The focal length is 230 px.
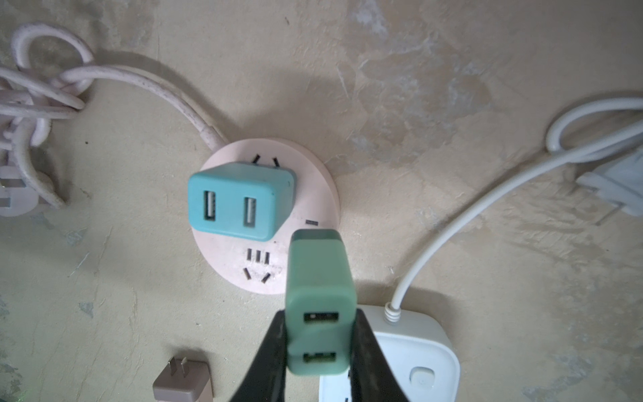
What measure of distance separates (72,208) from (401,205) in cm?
27.7

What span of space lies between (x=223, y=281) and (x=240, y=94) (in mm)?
144

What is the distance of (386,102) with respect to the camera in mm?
150

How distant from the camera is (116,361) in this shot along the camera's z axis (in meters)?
0.23

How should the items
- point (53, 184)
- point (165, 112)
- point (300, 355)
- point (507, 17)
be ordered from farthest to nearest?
point (53, 184)
point (165, 112)
point (507, 17)
point (300, 355)

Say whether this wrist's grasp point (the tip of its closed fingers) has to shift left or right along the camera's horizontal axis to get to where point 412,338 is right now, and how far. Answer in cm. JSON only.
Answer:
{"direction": "right", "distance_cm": 6.5}

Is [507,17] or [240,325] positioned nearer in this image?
[507,17]

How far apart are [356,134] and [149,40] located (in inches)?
6.21

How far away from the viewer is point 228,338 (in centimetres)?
21.1

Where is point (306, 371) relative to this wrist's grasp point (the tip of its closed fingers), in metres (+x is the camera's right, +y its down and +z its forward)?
(-0.002, -0.004, -0.030)

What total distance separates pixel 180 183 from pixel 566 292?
0.989 feet

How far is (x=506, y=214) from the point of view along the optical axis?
15.7cm

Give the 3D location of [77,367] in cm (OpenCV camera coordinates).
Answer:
(-26.0, 17.0, 24.4)

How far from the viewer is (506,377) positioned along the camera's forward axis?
0.19m

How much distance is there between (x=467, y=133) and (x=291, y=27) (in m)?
0.13

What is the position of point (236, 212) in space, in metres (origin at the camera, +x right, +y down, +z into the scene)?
(-0.035, 0.006, 0.098)

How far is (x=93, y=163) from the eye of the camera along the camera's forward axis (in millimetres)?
186

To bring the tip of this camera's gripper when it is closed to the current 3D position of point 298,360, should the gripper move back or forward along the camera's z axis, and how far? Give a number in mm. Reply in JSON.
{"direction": "back", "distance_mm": 26}

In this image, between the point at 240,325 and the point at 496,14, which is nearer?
the point at 496,14

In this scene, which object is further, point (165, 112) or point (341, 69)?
point (165, 112)

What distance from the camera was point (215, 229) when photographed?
0.10 meters

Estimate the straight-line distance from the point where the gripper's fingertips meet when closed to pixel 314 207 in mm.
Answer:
66

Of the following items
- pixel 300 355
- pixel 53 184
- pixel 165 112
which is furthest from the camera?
pixel 53 184

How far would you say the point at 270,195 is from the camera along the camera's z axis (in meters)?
0.10

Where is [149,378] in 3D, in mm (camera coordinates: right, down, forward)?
(-175, 175, 235)

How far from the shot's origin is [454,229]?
6.09 inches

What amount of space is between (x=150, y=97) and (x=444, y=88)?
20.6 cm
